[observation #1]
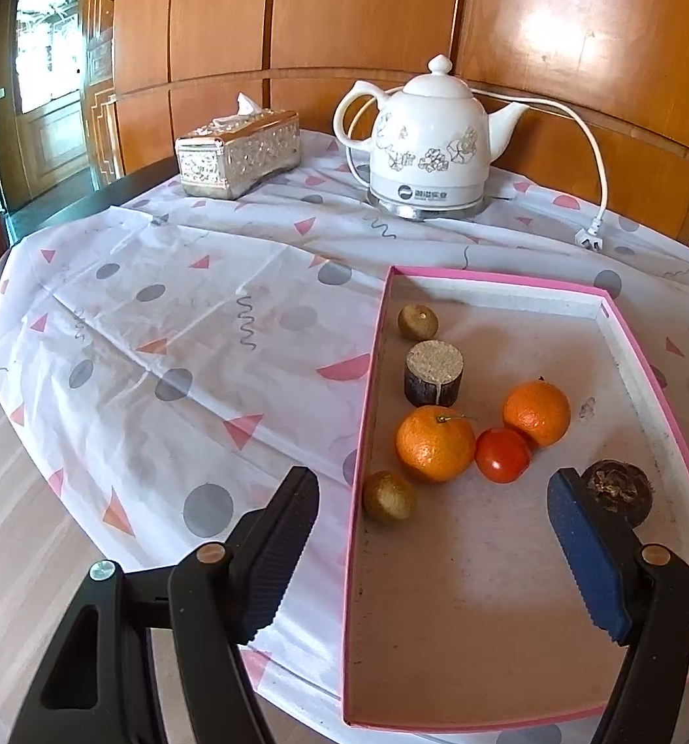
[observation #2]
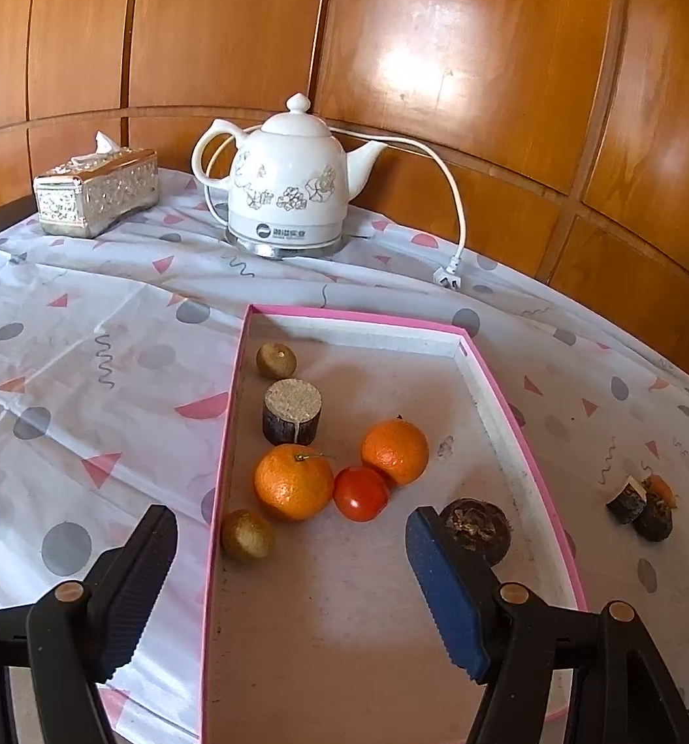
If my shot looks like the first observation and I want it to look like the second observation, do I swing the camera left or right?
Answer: right
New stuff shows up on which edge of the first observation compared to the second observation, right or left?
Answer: left
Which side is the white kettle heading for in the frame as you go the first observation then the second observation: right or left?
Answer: left
